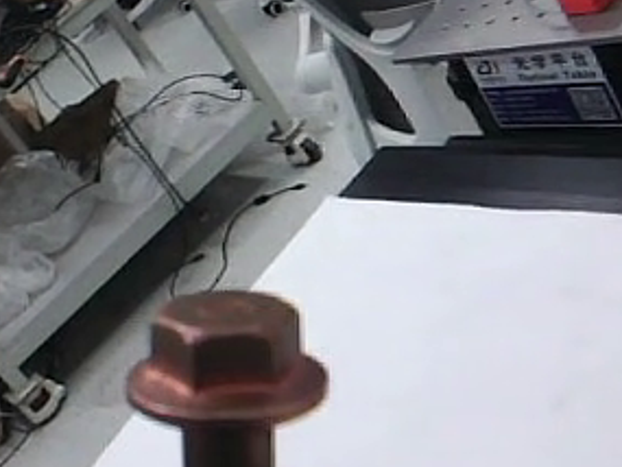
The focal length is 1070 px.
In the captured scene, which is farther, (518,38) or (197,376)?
(518,38)

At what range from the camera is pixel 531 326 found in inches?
23.43

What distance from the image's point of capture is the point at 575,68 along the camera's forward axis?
0.724 m

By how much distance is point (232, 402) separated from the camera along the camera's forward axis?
0.099m

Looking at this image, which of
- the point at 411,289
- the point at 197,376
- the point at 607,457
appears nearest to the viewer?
the point at 197,376

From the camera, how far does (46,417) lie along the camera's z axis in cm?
207.5

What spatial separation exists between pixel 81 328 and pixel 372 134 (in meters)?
1.018

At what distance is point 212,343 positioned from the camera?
3.91 inches

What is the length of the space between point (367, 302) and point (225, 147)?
163.6 centimetres

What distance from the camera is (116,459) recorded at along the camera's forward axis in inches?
27.31

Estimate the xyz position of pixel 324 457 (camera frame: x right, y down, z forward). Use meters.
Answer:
(0.007, 0.124, 0.595)

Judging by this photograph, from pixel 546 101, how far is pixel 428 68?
10.5cm

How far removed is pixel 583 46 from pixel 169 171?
1.652 m

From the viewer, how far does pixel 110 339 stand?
2185mm

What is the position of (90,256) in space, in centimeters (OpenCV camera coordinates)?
(-45.6, 4.7, 218.4)

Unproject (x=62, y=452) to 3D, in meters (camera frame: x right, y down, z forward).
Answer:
(-0.460, 0.407, 1.948)

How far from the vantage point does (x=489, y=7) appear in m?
0.802

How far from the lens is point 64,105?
102.06 inches

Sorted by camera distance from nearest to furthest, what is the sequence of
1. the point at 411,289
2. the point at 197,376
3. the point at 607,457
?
1. the point at 197,376
2. the point at 607,457
3. the point at 411,289

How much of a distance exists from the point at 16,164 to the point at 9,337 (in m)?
0.417

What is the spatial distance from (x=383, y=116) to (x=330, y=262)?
771mm
